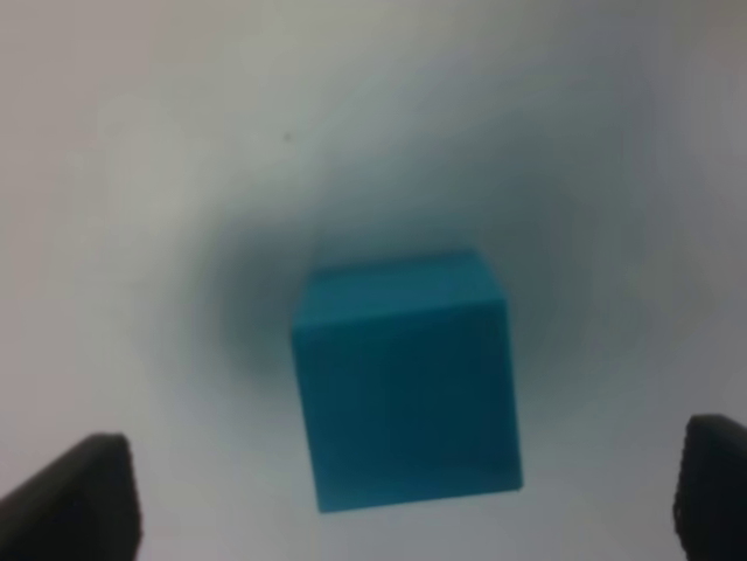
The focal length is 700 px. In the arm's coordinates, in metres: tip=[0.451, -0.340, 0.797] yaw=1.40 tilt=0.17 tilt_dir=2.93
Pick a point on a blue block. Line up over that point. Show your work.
Blue block: pixel (403, 355)
Spot straight below the gripper: (396, 445)
Error right in the image ≈ 0.001 m
Error up in the image ≈ 0.016 m
Image right, in the arm's axes = (cos(yaw), sin(yaw)) = (cos(1.40), sin(1.40)) = (0.170, 0.985)
Image up, in the arm's axes = (-sin(yaw), cos(yaw)) = (-0.985, 0.170)
Move = error right × image right + error up × image up = 0.001 × (0.170, 0.985) + 0.016 × (-0.985, 0.170) = (-0.016, 0.004) m
New position = tip + move = (0.451, -0.340) + (-0.016, 0.004) = (0.435, -0.336) m
Distance to move = √((-0.016)² + 0.004²) = 0.016 m
Lined up before moving (within 0.02 m)? 0.016 < 0.02, so yes
